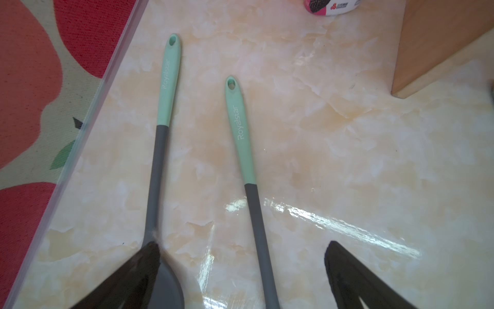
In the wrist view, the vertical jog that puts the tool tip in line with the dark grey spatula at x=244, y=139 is 20 mm up.
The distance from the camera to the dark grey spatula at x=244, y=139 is 173 mm.
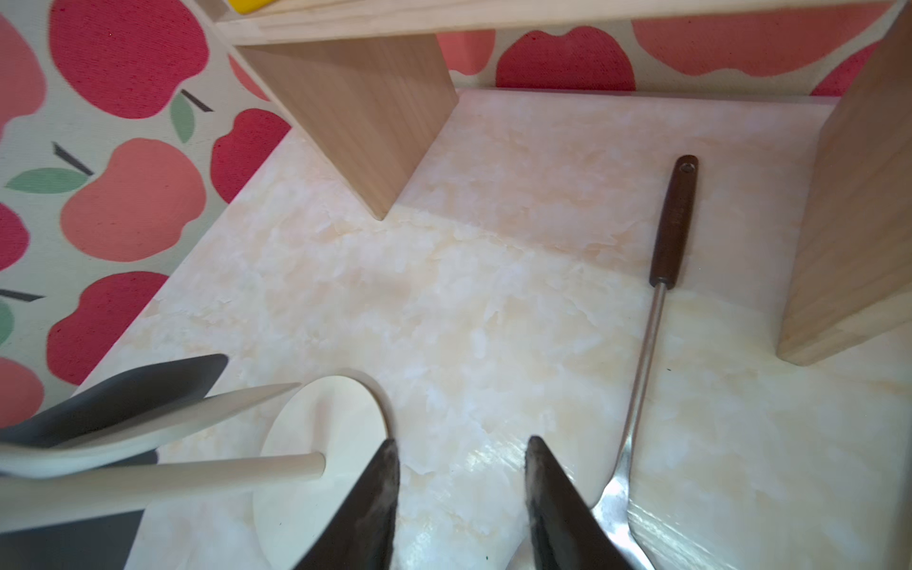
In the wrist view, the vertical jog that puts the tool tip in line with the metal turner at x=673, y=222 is 10 mm up.
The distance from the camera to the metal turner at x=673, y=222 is 252 mm.
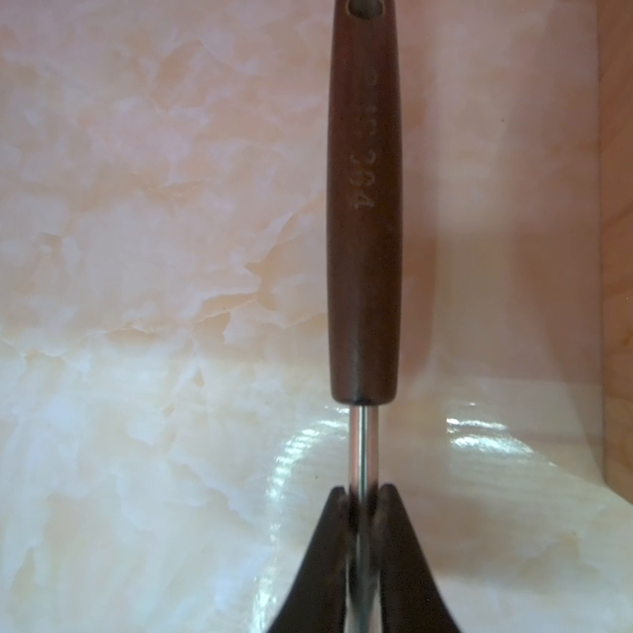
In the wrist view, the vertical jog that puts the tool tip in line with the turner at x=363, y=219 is 67 mm up.
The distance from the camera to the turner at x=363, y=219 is 86 mm.
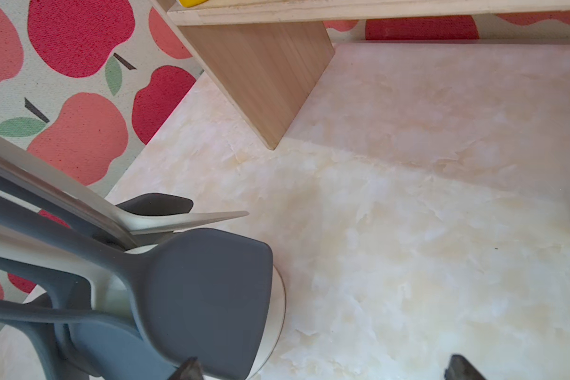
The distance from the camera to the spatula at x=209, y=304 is 219 mm.
